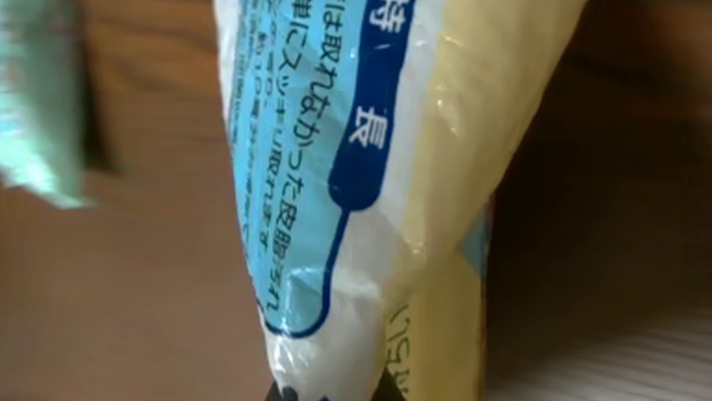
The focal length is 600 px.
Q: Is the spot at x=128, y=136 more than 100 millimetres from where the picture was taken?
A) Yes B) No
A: A
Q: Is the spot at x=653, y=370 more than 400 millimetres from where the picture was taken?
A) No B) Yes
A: A
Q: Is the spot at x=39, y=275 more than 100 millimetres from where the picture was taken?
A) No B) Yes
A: B
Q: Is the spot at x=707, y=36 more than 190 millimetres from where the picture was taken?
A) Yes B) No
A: B
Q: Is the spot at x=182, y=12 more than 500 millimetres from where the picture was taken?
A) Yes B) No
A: B
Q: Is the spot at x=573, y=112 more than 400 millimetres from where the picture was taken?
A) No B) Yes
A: A
